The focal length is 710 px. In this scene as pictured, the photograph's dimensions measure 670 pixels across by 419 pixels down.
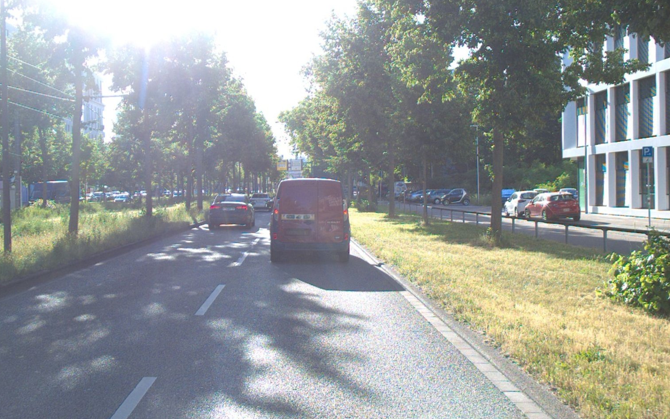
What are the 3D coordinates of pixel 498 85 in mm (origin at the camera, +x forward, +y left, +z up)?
(18586, -4273, 3072)

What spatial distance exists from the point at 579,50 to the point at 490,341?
13.4 meters

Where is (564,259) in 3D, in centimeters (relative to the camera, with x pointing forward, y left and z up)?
(1425, -453, -94)

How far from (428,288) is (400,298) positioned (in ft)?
2.42

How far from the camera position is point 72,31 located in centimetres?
1561

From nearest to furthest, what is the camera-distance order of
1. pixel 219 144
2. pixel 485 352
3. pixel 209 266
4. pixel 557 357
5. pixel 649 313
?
pixel 557 357 → pixel 485 352 → pixel 649 313 → pixel 209 266 → pixel 219 144

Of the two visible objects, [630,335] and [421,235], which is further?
[421,235]

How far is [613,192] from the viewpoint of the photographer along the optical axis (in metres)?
40.0

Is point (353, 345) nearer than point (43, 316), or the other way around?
point (353, 345)

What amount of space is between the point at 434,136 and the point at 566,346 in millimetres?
21304

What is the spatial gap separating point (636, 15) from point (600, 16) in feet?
1.87

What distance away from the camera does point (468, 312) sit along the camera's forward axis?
8.51 m

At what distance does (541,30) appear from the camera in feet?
52.6

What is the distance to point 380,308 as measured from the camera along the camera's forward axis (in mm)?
9457

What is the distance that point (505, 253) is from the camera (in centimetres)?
1602

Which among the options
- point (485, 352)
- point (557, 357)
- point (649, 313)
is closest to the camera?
point (557, 357)

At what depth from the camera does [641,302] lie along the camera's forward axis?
9.25m

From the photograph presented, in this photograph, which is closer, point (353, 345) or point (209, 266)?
point (353, 345)

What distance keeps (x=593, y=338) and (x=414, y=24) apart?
14.7 metres

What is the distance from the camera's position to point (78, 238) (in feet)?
51.2

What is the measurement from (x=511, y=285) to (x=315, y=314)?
135 inches

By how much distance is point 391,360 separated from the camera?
6.60 metres

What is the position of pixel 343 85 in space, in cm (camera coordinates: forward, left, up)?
(3532, -40, 587)
